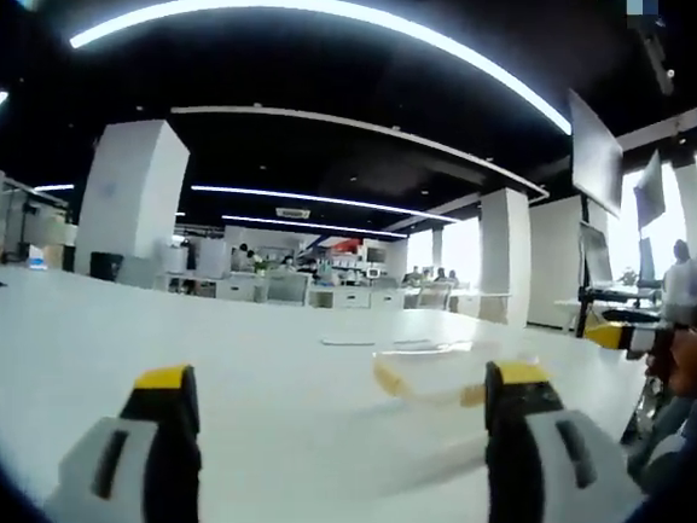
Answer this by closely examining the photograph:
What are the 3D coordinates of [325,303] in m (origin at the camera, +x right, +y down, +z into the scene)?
(-0.247, 0.458, 2.729)

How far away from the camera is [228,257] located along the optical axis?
8.284 ft

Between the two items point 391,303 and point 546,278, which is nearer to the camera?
point 391,303

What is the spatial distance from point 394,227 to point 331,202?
1571 mm

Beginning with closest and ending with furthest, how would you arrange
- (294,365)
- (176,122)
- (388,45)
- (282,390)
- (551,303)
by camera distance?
(282,390) → (294,365) → (388,45) → (176,122) → (551,303)

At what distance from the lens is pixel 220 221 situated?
5.219 metres

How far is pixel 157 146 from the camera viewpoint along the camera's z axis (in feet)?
7.029

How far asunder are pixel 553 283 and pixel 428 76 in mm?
4258

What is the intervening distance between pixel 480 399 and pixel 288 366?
33.2cm

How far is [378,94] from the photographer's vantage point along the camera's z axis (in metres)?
2.342

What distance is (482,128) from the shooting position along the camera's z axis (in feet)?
8.673

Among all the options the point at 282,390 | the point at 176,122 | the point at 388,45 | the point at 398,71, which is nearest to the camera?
the point at 282,390

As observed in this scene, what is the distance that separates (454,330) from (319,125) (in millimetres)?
2947

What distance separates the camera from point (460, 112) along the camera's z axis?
96.20 inches

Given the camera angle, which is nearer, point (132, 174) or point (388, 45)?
point (388, 45)

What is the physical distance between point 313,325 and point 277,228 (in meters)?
4.899

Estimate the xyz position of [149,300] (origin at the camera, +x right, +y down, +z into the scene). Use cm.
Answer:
(-75.4, 15.7, 74.1)

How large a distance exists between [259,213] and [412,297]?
4.117m

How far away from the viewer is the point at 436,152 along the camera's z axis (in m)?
3.340

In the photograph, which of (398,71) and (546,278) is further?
(546,278)

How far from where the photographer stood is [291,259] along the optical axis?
531.6 centimetres

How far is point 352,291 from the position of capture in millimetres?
2786

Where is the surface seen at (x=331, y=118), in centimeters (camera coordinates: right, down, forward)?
(-18.4, -165.1, 262.1)
